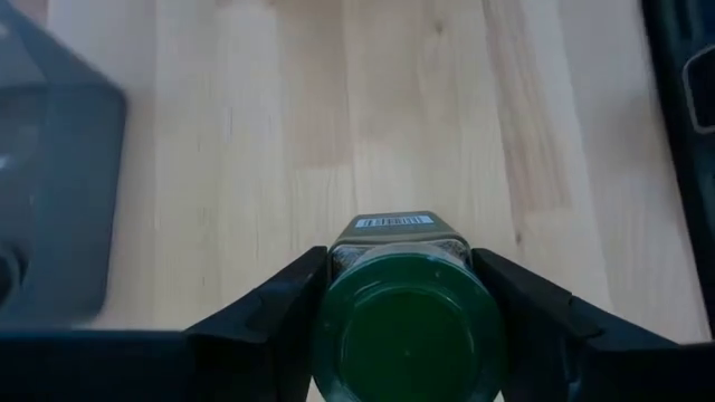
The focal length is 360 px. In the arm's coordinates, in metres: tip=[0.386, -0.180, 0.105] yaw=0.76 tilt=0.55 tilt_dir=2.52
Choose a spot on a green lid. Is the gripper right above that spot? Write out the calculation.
Green lid: at (408, 340)
Where the gripper would land: (394, 268)
Error right in the image ~ 0.004 m
Error up in the image ~ -0.016 m
Image right, in the arm's axes = (cos(yaw), sin(yaw)) = (cos(0.76), sin(0.76)) = (0.725, 0.689)
Image up, in the arm's axes = (-sin(yaw), cos(yaw)) = (-0.689, 0.725)
Move = error right * image right + error up * image up = 0.004 * (0.725, 0.689) + (-0.016) * (-0.689, 0.725) = (0.014, -0.009) m
Goal = tip + move = (0.386, -0.180) + (0.014, -0.009) = (0.400, -0.189) m
Length of the move = sqrt(0.014**2 + (-0.009)**2) = 0.017 m
Lined up (within 0.02 m)? 0.017 < 0.02, so yes
